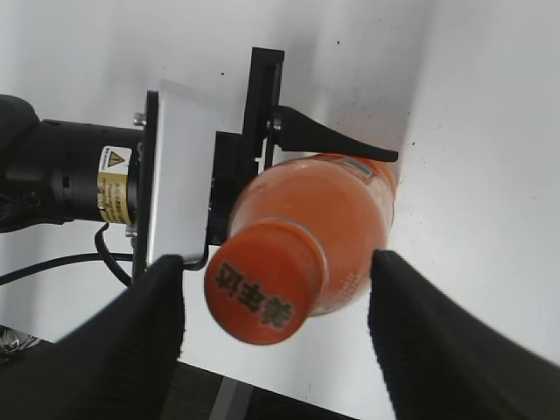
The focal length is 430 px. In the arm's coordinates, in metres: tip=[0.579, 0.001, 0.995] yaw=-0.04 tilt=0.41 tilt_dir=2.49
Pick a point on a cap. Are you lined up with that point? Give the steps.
Cap: at (261, 295)
Going straight down, the gripper lands at: (277, 284)
Gap right in the image ≈ 0.001 m
Gap up in the image ≈ 0.003 m
Image right, in the arm's axes = (cos(yaw), sin(yaw)) = (cos(-0.04), sin(-0.04)) = (0.999, -0.040)
Image up, in the arm's axes = (-sin(yaw), cos(yaw)) = (0.040, 0.999)
Move = gap right × image right + gap up × image up = 0.001 × (0.999, -0.040) + 0.003 × (0.040, 0.999) = (0.001, 0.003) m
New position = tip + move = (0.579, 0.001) + (0.001, 0.003) = (0.580, 0.004) m
Length of the move = √(0.001² + 0.003²) = 0.003 m
Lined up (within 0.02 m)? 0.003 < 0.02, so yes
